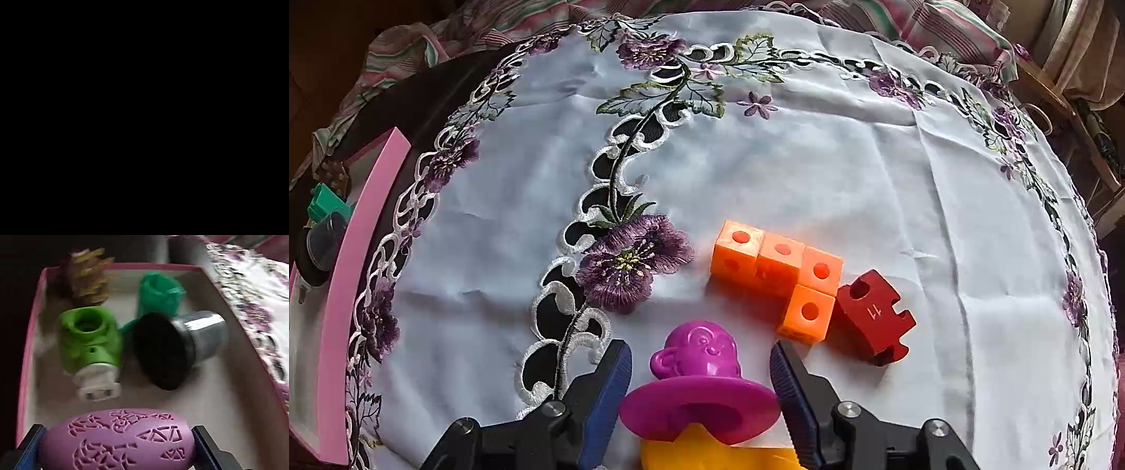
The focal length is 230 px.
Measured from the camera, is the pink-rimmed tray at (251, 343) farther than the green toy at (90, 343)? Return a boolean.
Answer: true
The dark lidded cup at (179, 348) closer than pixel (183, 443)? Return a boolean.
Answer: false
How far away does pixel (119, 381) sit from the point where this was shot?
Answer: 0.183m
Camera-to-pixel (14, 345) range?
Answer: 0.198m
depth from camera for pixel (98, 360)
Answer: 0.152m
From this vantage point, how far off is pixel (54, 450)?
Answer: 0.086m
